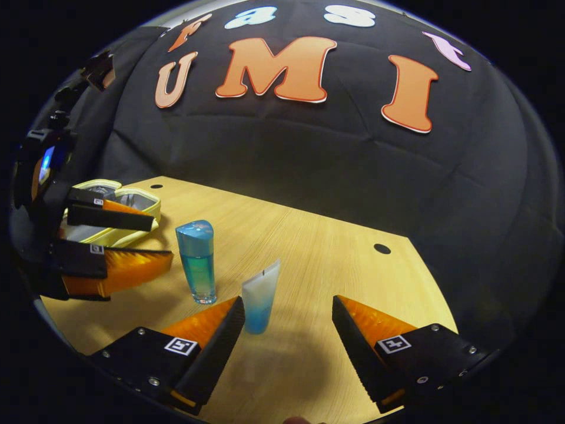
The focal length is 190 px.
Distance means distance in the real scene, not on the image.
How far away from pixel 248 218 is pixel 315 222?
0.181 metres

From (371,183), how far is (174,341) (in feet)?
1.784

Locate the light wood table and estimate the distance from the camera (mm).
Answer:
[318,247], 387 mm

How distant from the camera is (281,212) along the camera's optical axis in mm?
541

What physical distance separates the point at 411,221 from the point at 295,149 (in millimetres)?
430

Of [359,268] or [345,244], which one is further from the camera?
[345,244]

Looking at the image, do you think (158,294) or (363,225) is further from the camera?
(363,225)

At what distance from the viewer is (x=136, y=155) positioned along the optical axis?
63.9 cm

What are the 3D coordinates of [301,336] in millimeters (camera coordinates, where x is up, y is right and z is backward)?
(-170, 22, -181)

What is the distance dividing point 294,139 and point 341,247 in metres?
0.340

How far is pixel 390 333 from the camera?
0.073 metres

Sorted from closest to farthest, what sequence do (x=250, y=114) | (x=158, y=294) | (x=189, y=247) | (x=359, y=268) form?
(x=189, y=247)
(x=158, y=294)
(x=359, y=268)
(x=250, y=114)

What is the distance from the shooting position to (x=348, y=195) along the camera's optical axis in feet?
1.711

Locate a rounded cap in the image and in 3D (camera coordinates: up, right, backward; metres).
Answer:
(198,238), at (-0.028, -0.082, -0.169)

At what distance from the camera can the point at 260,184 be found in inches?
23.00

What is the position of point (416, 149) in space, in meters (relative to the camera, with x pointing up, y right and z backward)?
(0.195, 0.362, -0.392)

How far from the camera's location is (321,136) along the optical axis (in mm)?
457

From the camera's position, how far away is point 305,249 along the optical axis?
375 mm

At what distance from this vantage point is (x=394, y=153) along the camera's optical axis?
16.50 inches

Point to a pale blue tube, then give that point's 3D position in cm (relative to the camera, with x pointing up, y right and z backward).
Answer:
(259, 297), at (-9.1, -2.2, -16.1)
